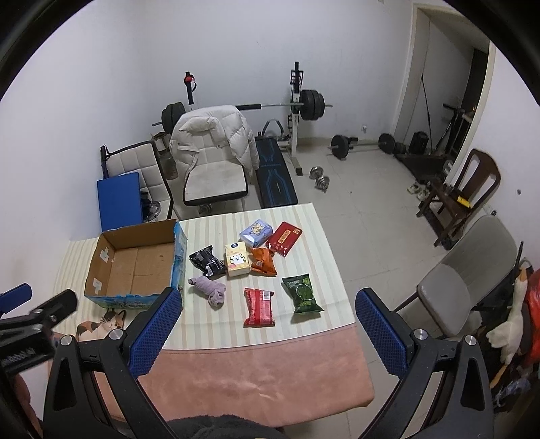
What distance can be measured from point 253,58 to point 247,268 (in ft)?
6.453

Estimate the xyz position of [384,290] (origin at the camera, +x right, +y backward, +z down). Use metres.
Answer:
(0.829, -1.264, 0.432)

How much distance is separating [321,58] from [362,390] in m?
2.459

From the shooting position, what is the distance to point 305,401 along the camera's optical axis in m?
0.380

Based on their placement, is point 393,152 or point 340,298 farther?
point 393,152

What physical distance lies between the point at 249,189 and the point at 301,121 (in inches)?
41.75

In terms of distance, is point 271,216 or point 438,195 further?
point 438,195

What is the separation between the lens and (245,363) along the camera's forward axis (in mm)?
450

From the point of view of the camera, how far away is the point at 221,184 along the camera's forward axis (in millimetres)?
1321

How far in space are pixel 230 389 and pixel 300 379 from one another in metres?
0.179

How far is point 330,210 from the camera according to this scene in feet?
5.660

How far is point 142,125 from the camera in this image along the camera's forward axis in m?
1.489

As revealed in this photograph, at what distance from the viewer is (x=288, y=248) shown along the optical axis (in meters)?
0.658

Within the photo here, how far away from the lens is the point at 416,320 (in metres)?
1.089

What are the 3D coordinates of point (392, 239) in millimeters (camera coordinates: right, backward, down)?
(1052, -1526, 90)

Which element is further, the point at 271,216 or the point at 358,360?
the point at 271,216

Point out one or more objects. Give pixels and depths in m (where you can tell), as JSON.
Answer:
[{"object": "open cardboard box", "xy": [101, 270], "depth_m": 0.547}, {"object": "black pack", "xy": [207, 260], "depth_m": 0.619}, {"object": "grey chair", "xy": [473, 284]}, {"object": "green snack bag", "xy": [302, 294], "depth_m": 0.530}, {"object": "yellow tissue pack", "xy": [237, 260], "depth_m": 0.592}, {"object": "blue tissue pack", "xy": [255, 233], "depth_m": 0.668}]

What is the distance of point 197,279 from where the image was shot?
55.8 centimetres
